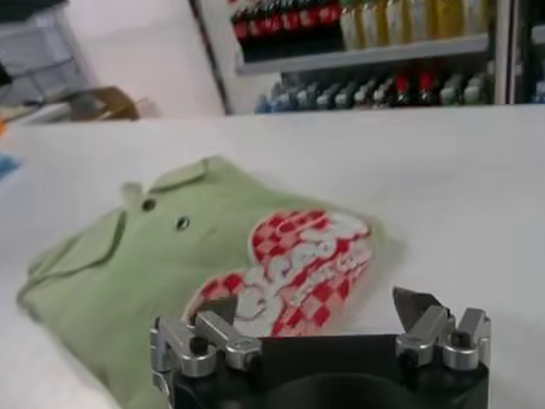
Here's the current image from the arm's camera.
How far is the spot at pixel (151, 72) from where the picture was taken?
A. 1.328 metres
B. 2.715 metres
B
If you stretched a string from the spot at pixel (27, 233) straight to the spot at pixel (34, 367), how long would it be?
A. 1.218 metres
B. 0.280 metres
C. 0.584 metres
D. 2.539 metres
B
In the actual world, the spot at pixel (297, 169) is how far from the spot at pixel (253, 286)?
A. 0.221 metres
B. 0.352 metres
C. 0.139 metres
A
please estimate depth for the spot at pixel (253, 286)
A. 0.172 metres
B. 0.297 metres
B
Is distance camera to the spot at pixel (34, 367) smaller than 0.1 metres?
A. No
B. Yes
A
